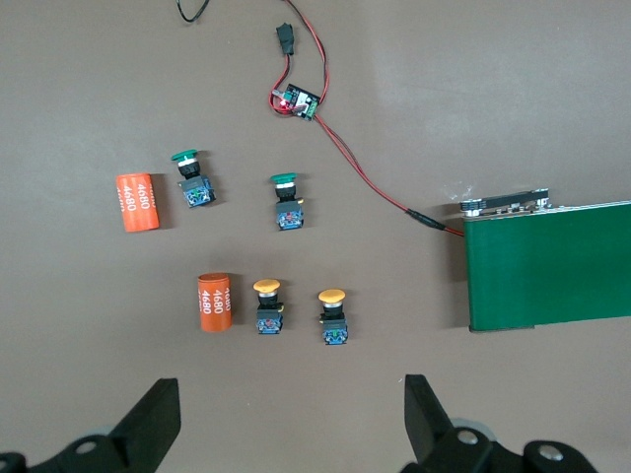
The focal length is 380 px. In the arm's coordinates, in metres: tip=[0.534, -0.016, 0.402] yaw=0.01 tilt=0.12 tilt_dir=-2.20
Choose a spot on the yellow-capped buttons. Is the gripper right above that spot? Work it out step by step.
Yellow-capped buttons: at (267, 306)
Going straight down, the gripper lands at: (331, 232)
Gap right in the picture ≈ -0.095 m
Gap up in the picture ≈ -0.107 m
Picture right, in the arm's axes = (cos(yaw), sin(yaw)) = (cos(0.01), sin(0.01)) = (1.000, 0.010)
Picture up, in the arm's axes = (-sin(yaw), cos(yaw)) = (-0.010, 1.000)
Move = gap right × picture right + gap up × picture up = -0.095 × (1.000, 0.010) + (-0.107) × (-0.010, 1.000) = (-0.094, -0.108) m
Target = tip + move = (0.534, -0.016) + (-0.094, -0.108) = (0.440, -0.124) m
Length of the move = √((-0.094)² + (-0.108)²) = 0.143 m
Lined up (within 0.02 m)? 0.143 ≥ 0.02, so no
